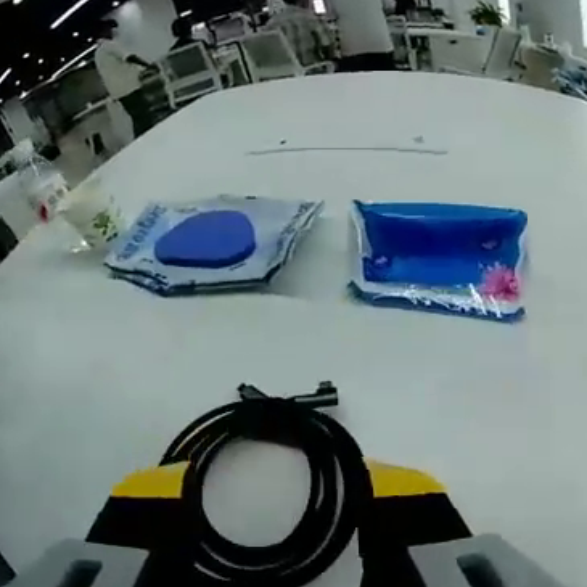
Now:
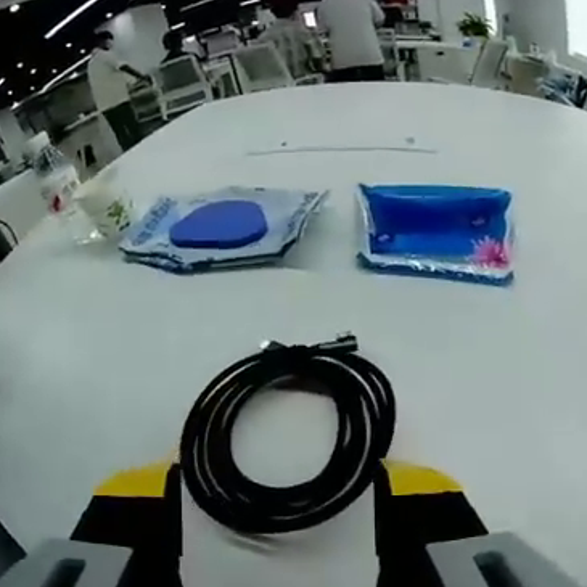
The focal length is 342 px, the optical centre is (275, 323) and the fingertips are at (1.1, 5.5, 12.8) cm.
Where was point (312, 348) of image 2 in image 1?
[288, 401]
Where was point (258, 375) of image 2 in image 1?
[231, 425]
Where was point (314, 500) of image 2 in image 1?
[287, 562]
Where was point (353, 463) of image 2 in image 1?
[325, 525]
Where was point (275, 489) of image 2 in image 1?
[249, 548]
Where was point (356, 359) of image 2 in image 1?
[330, 419]
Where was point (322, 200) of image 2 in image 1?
[317, 212]
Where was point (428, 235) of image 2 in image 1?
[430, 259]
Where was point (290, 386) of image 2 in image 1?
[264, 438]
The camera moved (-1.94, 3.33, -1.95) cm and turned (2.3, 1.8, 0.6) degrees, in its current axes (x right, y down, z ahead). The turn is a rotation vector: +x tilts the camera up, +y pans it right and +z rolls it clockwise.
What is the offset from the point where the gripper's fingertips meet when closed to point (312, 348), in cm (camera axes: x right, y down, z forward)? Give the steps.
In image 1: (288, 401)
Lens distortion: small
Without the rotation = (288, 401) rotated by (-2.3, -1.8, -0.6) degrees = (278, 415)
Parallax in y = 415 - 348 = 67 px
Pixels from centre = 415 - 323 = 92 px
Depth = (focal length * move down - pixels from centre * move ahead) / parallax = (342 * 3.33 - 92 * (-1.95)) / 67 = (1138.86 - (-179.4)) / 67 = 1318.26 / 67 = 19.7 cm
Right of the camera = (x - centre x) * depth / focal length = (312 - 275) * 19.7 / 342 = 2.1 cm
Down from the camera = (y - centre y) * depth / focal length = (348 - 323) * 19.7 / 342 = 1.4 cm
From the fingertips = (right, down, depth) - fingertips = (2.1, 1.4, 19.7) - (1.1, 5.5, 12.8) = (1.0, -4.1, 6.9) cm
Would the fingertips close on that exact spot? no
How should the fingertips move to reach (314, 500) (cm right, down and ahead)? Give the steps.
In image 1: (287, 562)
Lens distortion: too large to triangulate
Depth by eye: about 14.6 cm
Right of the camera: about 1.8 cm
Down from the camera: about 8.5 cm
From the fingertips = (right, down, depth) - fingertips = (1.8, 8.5, 14.6) - (1.1, 5.5, 12.8) = (0.7, 3.0, 1.8) cm
Would the fingertips close on that exact spot? no
